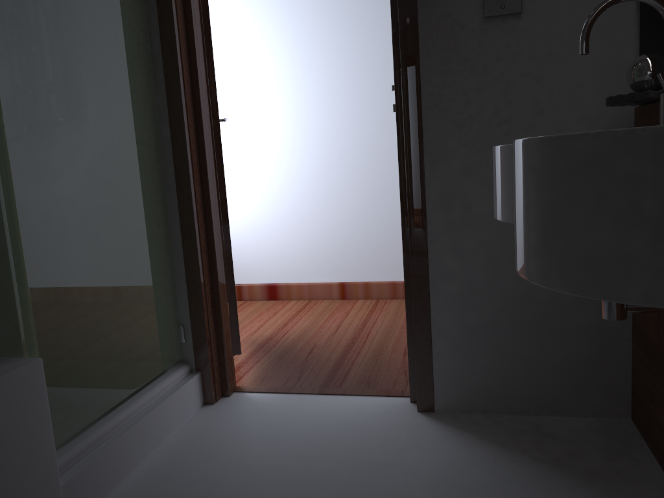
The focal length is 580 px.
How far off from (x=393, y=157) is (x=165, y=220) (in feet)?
5.68

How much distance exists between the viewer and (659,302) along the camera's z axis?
20.9 inches

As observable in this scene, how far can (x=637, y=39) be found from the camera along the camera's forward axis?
5.34ft

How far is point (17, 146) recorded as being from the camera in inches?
53.8

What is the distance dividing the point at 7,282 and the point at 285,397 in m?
1.10

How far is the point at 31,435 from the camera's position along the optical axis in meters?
1.30

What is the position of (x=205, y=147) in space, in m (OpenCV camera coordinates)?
(-0.45, -0.36, 2.06)

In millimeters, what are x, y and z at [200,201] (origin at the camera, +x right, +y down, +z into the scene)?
(-474, -171, 2064)

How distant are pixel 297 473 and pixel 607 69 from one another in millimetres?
1451

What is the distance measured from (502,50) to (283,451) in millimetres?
1374

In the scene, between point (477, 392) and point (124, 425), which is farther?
point (477, 392)

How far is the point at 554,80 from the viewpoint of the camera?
66.6 inches

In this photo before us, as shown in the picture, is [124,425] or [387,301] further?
[387,301]

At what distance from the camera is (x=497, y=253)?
181 centimetres

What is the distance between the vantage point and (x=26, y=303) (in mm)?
1343

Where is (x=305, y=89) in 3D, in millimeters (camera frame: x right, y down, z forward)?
(-162, -962, 3459)

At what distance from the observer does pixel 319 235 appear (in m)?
3.58

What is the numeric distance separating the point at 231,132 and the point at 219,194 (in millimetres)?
1546

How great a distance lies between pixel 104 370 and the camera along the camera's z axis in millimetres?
1662

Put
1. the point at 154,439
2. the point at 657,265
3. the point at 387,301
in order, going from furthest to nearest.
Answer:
the point at 387,301, the point at 154,439, the point at 657,265

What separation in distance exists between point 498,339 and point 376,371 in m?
0.64

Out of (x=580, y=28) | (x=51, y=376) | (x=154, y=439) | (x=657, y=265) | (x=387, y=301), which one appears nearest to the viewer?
(x=657, y=265)

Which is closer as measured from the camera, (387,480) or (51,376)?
(51,376)
